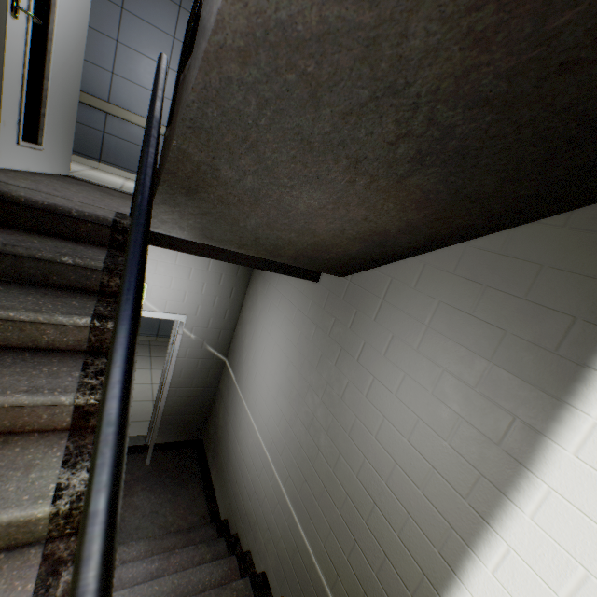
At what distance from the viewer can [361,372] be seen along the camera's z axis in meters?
2.17

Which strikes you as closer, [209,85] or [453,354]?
[209,85]

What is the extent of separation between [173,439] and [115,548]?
494 cm

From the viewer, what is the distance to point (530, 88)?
74 centimetres

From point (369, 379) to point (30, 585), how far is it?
1789 millimetres

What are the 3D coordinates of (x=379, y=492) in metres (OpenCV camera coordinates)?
(0.51, 1.22, 1.88)

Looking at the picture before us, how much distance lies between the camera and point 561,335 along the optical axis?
1.25m

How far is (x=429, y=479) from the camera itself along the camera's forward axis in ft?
5.33

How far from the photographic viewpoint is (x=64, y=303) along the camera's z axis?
136 centimetres

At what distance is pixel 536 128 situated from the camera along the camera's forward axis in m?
0.86

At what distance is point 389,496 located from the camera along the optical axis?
182 centimetres

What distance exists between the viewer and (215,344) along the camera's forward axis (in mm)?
4383

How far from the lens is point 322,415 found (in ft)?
8.07

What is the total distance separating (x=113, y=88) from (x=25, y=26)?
4.11 meters

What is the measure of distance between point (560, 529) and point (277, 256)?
1896 millimetres

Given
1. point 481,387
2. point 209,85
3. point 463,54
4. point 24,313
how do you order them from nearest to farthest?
point 463,54
point 209,85
point 24,313
point 481,387

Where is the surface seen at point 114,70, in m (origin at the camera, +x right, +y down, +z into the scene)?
(-3.20, -3.96, 5.18)

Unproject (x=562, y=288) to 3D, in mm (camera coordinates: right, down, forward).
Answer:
(1119, -42, 1268)

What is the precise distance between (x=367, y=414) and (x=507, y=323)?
107 cm

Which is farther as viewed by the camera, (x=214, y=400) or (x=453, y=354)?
(x=214, y=400)

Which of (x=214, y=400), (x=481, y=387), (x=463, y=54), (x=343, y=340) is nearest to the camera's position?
(x=463, y=54)

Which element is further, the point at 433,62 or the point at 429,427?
the point at 429,427

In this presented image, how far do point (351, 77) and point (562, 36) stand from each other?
434 mm
